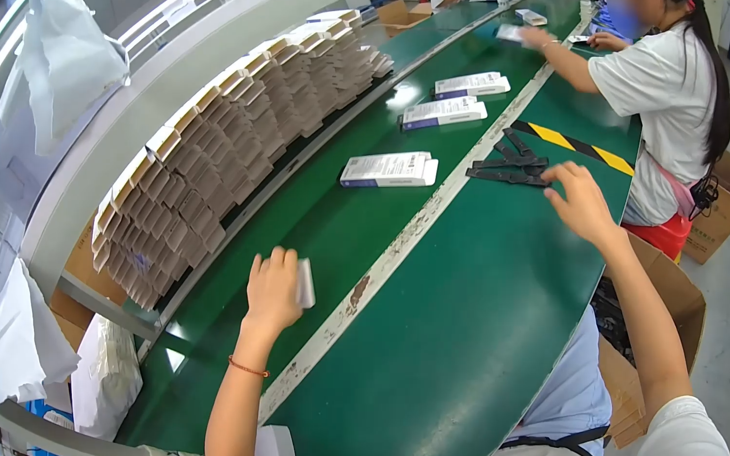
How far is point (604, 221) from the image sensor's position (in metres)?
0.270

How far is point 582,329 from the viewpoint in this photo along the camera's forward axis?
0.502m

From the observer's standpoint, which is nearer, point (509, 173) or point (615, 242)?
point (615, 242)

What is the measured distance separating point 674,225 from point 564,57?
656 mm

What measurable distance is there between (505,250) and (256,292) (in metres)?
0.388

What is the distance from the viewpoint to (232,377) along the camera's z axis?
0.936 feet

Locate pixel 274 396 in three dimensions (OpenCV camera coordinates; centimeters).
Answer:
(-16.3, 28.6, 44.0)

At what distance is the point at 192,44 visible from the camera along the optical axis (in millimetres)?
196

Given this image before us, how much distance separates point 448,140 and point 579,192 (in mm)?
401

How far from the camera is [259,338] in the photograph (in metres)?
0.316

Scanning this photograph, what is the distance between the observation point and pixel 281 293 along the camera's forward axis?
35.5 cm

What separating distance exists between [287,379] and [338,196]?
0.407m

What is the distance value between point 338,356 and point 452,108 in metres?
0.607

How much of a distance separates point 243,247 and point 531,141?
739 millimetres

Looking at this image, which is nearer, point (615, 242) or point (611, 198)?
point (615, 242)

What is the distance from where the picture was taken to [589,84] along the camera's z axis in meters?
0.481

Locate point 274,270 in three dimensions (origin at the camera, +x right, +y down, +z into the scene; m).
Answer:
(-0.123, 0.057, 0.390)

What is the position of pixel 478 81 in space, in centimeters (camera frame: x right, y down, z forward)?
(30.0, -40.7, 70.5)

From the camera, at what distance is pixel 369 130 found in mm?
799

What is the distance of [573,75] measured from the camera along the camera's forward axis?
49.8 centimetres
